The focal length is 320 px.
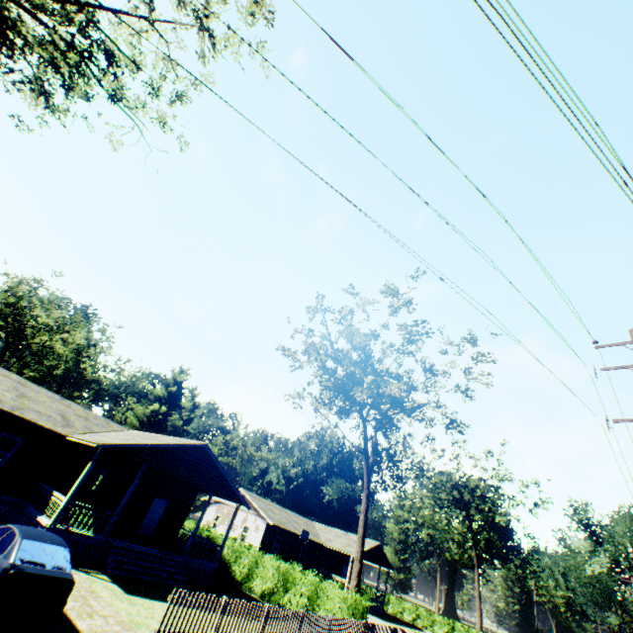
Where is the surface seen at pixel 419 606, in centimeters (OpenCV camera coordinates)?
(1352, 3798, 4141)

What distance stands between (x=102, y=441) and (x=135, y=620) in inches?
314

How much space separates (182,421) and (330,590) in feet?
180

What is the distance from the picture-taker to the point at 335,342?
108 feet

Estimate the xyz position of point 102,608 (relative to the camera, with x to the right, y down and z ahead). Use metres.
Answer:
(-7.16, 9.77, 10.58)

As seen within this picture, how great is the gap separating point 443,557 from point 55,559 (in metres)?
76.6

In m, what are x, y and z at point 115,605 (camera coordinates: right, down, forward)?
(-7.13, 10.25, 11.22)

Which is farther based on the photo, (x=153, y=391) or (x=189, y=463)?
(x=153, y=391)

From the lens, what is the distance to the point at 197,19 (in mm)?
11891

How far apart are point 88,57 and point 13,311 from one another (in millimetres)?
50246

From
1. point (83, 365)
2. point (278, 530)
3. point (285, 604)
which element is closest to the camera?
point (285, 604)

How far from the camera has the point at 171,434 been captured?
65438 millimetres

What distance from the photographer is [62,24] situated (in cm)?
1227

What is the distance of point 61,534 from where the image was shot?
46.6ft

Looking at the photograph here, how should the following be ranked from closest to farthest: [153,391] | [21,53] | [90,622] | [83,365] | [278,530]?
1. [90,622]
2. [21,53]
3. [278,530]
4. [153,391]
5. [83,365]

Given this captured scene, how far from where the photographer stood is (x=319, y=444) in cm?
6531

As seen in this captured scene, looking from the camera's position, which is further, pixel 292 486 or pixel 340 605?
pixel 292 486

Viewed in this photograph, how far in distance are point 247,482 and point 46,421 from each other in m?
52.4

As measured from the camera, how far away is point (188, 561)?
18359 mm

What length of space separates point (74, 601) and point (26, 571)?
4143 millimetres

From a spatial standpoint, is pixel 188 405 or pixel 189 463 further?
pixel 188 405

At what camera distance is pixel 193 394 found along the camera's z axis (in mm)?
70312

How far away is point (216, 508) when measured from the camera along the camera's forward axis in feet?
126
